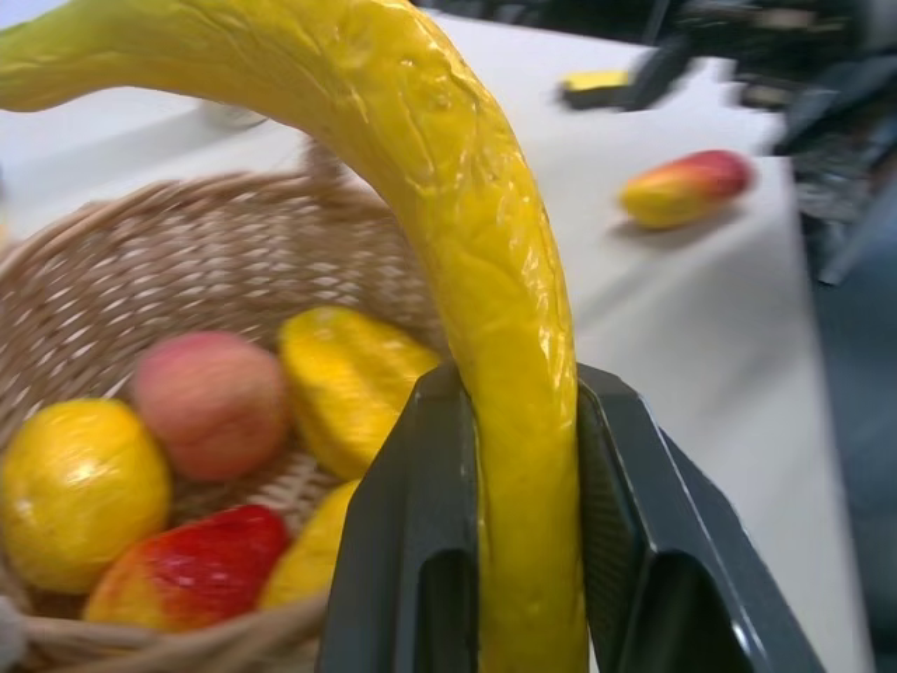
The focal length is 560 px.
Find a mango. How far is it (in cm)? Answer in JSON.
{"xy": [206, 389], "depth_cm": 21.5}
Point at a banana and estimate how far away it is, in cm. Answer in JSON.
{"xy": [366, 76], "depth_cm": 7.7}
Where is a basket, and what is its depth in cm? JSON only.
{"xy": [234, 253], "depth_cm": 25.1}
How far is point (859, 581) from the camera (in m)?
0.238
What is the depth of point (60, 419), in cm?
20.0
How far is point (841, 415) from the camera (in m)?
0.298
